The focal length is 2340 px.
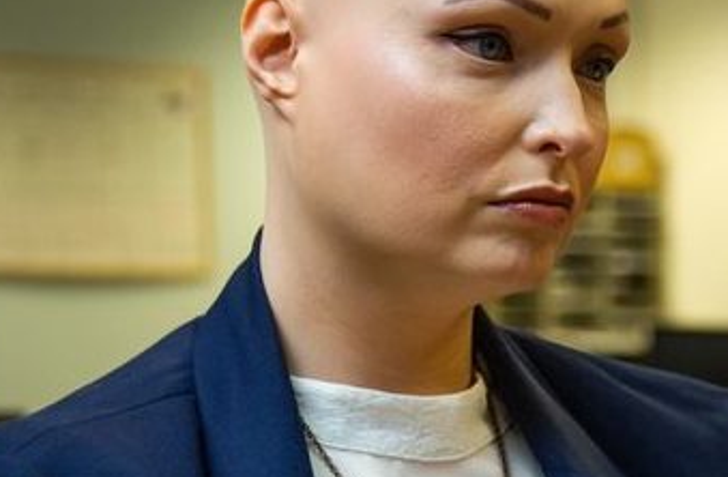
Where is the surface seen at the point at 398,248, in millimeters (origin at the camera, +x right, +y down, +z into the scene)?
(17, 5, 1146)

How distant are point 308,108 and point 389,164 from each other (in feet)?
0.20

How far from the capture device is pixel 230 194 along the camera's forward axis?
27.3 ft

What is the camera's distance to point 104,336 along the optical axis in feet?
26.8

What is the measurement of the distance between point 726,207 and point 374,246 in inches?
301

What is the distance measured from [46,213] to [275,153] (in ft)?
22.6

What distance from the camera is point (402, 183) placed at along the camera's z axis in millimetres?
1128

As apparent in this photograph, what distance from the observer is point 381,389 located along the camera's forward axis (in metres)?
1.22

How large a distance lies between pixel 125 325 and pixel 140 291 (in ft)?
0.44

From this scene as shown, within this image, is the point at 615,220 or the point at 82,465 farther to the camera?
the point at 615,220

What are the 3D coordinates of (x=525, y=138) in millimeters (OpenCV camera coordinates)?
(78, -48, 1127)

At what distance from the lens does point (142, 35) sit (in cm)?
818

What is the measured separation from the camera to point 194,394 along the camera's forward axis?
3.86 feet

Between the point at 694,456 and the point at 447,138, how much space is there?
0.99 feet

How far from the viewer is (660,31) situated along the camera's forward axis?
354 inches

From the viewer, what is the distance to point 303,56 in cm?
117

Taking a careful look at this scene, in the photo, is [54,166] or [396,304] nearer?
[396,304]

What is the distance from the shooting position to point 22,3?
315 inches

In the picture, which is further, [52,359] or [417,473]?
[52,359]

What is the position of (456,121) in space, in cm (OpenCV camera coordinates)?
(4, -6, 112)

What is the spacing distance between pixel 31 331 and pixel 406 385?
687cm
